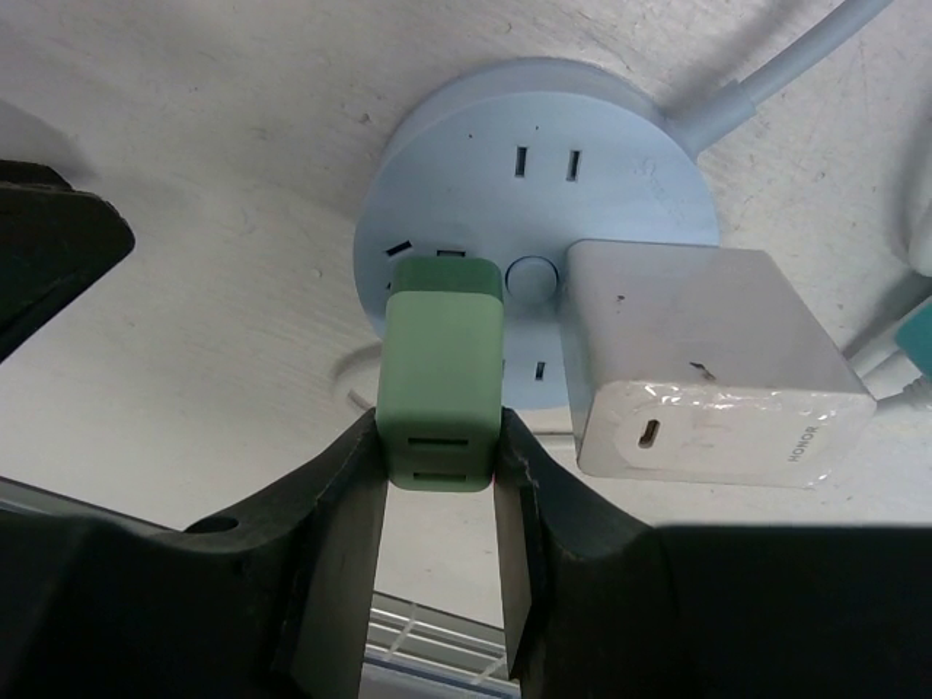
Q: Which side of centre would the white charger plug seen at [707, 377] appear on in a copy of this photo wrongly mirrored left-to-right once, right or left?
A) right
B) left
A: B
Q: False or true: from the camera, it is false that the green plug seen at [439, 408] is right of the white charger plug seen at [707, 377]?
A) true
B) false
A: A
